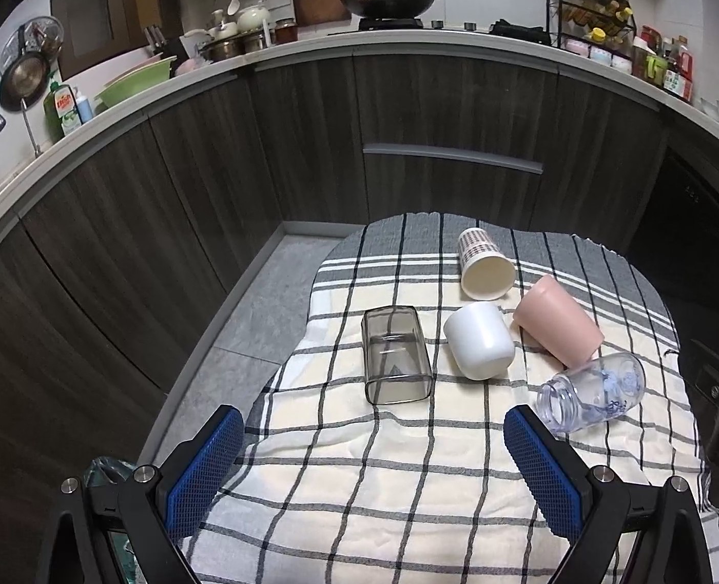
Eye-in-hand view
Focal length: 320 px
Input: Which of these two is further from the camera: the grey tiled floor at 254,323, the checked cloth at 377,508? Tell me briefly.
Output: Looks like the grey tiled floor.
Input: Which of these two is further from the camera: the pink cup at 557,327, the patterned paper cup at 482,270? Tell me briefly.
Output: Looks like the patterned paper cup.
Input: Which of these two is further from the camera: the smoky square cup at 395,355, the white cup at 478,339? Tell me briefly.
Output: Looks like the smoky square cup.
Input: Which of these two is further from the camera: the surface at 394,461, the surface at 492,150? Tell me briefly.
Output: Looks like the surface at 492,150.
